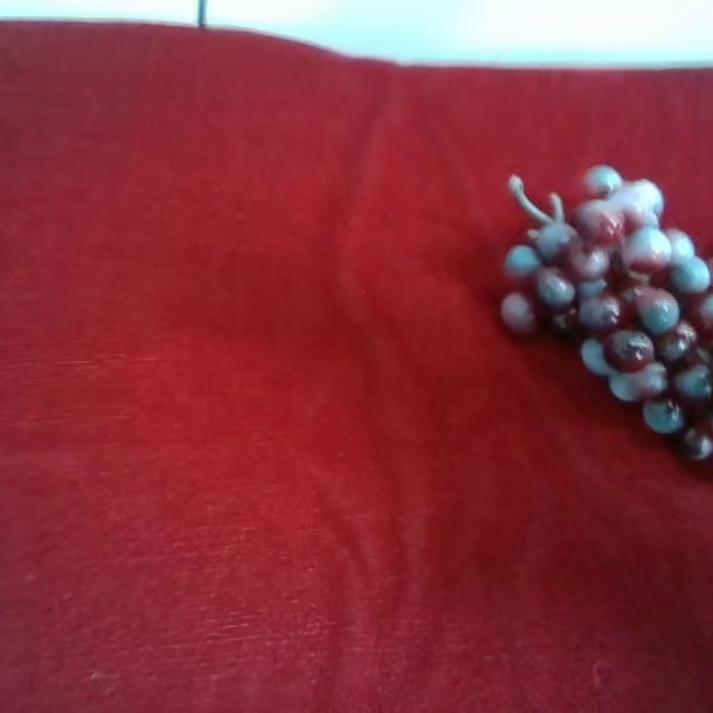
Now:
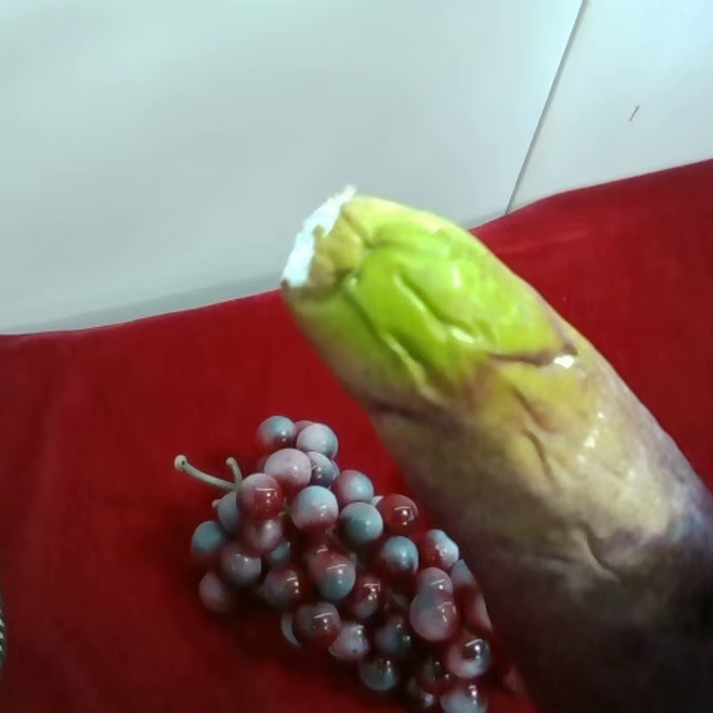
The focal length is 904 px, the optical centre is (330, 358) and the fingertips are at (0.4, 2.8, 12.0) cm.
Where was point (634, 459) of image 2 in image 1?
out of view
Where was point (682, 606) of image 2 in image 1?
out of view
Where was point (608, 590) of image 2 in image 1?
out of view
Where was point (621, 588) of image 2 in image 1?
out of view
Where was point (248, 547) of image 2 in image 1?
[570, 272]
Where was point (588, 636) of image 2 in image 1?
out of view
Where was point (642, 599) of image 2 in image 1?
out of view
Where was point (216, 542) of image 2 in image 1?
[532, 265]
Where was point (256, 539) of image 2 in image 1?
[582, 266]
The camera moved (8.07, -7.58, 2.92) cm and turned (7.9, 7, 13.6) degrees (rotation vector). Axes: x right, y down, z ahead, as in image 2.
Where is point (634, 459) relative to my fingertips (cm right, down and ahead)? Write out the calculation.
In image 1: out of view, so can't triangulate
Depth ≈ 12.1 cm
Right of the camera = (x − centre x) × depth / focal length = (634 − 330) × 12.1 / 904 = 4.1 cm
Down from the camera = (y − centre y) × depth / focal length = (459 − 358) × 12.1 / 904 = 1.4 cm
Offset = (right, down, depth) − fingertips = (4.1, 1.4, 12.1) − (0.4, 2.8, 12.0) = (3.7, -1.4, 0.1) cm
If I closed now, would that point be between the fingertips? maybe
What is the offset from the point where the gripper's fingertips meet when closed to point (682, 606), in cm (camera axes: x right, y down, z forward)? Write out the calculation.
In image 1: out of view, so can't triangulate
Depth ≈ 11.9 cm
Right of the camera = (x − centre x) × depth / focal length = (682 − 330) × 11.9 / 904 = 4.6 cm
Down from the camera = (y − centre y) × depth / focal length = (606 − 358) × 11.9 / 904 = 3.3 cm
Offset = (right, down, depth) − fingertips = (4.6, 3.3, 11.9) − (0.4, 2.8, 12.0) = (4.2, 0.5, -0.1) cm
If I closed now, would that point be between the fingertips? maybe
